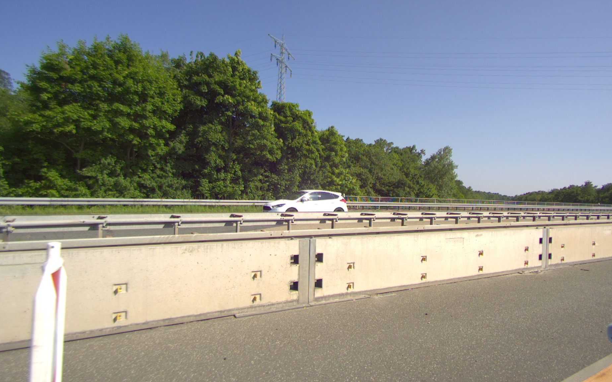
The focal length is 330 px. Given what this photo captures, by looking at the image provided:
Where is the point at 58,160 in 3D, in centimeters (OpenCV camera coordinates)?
(-1434, -170, 1897)

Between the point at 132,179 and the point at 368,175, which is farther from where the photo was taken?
the point at 368,175

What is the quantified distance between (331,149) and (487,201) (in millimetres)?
18884

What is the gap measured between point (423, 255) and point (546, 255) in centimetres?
382

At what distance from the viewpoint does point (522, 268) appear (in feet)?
22.4

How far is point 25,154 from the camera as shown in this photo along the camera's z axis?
1871 cm

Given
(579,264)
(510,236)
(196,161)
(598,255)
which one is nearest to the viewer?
(510,236)

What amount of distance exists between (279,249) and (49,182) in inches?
763

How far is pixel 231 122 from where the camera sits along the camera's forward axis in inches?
1060

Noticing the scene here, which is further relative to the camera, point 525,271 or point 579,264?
point 579,264

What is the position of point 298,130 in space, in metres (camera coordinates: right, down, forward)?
(-0.61, -4.72, 26.49)

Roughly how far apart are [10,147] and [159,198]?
335 inches

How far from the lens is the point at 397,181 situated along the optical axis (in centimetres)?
4923

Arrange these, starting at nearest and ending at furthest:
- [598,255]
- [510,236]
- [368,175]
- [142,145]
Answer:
[510,236] < [598,255] < [142,145] < [368,175]

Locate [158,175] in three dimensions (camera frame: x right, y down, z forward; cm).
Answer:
(-943, -96, 2087)

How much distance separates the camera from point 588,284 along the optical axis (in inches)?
227

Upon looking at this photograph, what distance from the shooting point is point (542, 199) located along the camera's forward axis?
4374 centimetres

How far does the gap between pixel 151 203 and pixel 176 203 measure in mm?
1435

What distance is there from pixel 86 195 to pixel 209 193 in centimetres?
793

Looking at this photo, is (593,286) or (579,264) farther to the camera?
(579,264)

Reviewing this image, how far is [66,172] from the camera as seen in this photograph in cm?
1859

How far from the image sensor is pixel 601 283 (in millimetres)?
5807

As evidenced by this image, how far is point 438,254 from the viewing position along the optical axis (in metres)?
5.66
